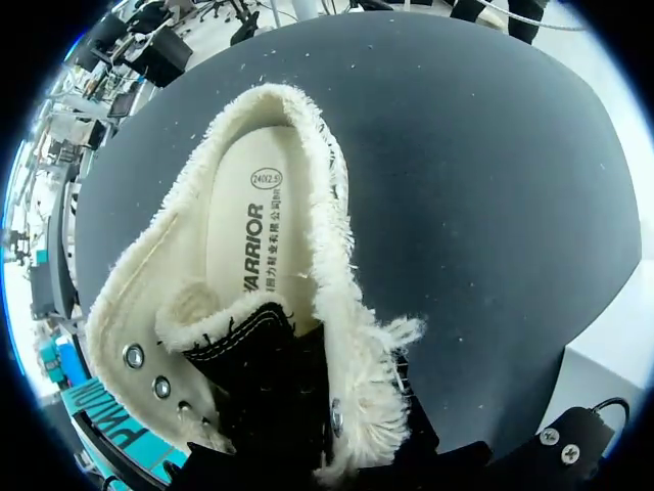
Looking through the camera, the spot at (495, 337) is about 0.114 m away.
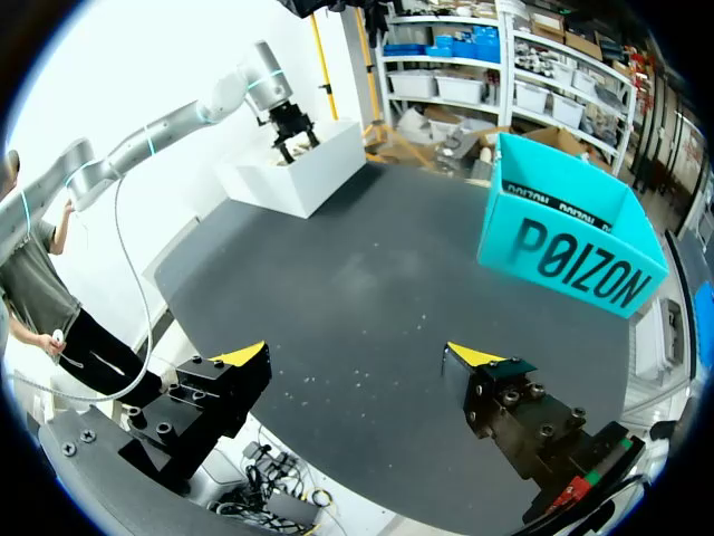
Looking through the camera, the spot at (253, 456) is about 0.663 m away.
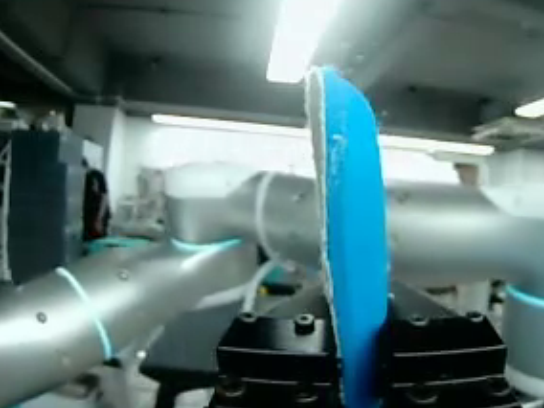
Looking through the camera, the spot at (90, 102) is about 5.654 m away.
